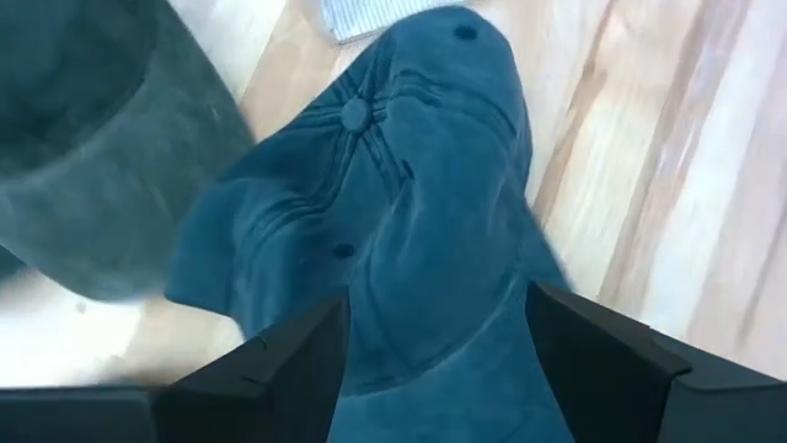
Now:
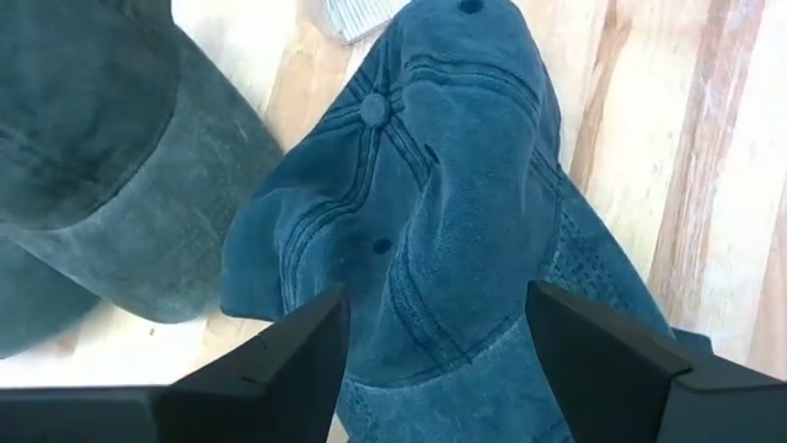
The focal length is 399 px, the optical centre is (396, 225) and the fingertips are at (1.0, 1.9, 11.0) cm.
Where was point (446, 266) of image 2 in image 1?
[407, 281]
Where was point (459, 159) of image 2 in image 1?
[434, 179]
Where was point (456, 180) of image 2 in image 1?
[429, 199]
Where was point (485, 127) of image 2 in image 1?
[463, 152]
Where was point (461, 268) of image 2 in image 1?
[422, 286]
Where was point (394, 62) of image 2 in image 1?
[382, 71]
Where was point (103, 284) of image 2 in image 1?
[34, 251]
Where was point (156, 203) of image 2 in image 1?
[109, 173]
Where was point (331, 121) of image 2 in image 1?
[309, 118]
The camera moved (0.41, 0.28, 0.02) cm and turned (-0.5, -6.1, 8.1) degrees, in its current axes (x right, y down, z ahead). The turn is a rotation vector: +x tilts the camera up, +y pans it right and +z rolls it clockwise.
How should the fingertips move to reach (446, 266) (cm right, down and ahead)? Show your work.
In image 1: (407, 281)
Lens distortion: small
Corrected for the turn = (407, 281) rotated by (0.5, 6.1, -8.1) degrees = (457, 273)
Disparity in x = 457 - 446 = 11 px
Pixels from centre = 457 - 396 = 61 px
Depth = (focal length * move right - pixels from centre * move ahead) / disparity = (399 * 0.41 - 61 * 0.02) / 11 = (163.59 - 1.22) / 11 = 162.37 / 11 = 14.8 cm
Right of the camera = (x - centre x) * depth / focal length = (446 - 396) * 14.8 / 399 = 1.9 cm
Down from the camera = (y - centre y) * depth / focal length = (266 - 225) * 14.8 / 399 = 1.5 cm
Offset = (right, down, depth) - fingertips = (1.9, 1.5, 14.8) - (1.0, 1.9, 11.0) = (0.9, -0.4, 3.8) cm
Between the fingers? no
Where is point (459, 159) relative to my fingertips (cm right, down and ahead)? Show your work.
In image 1: (434, 179)
Lens distortion: small
Corrected for the turn = (434, 179) rotated by (0.5, 6.1, -8.1) degrees = (470, 167)
Disparity in x = 470 - 459 = 11 px
Pixels from centre = 470 - 396 = 74 px
Depth = (focal length * move right - pixels from centre * move ahead) / disparity = (399 * 0.41 - 74 * 0.02) / 11 = (163.59 - 1.48) / 11 = 162.11 / 11 = 14.7 cm
Right of the camera = (x - centre x) * depth / focal length = (459 - 396) * 14.7 / 399 = 2.3 cm
Down from the camera = (y - centre y) * depth / focal length = (159 - 225) * 14.7 / 399 = -2.4 cm
Offset = (right, down, depth) - fingertips = (2.3, -2.4, 14.7) - (1.0, 1.9, 11.0) = (1.3, -4.3, 3.7) cm
Between the fingers? no
